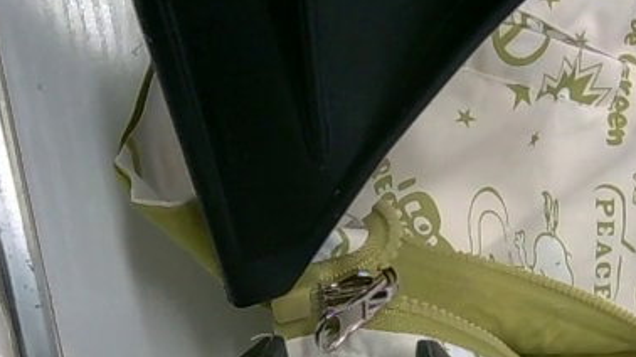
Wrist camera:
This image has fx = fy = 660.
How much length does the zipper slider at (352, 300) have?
That's around 0.021 meters.
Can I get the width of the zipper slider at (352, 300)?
Looks like 0.011 meters.
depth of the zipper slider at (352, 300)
Somewhere near 0.146 meters.
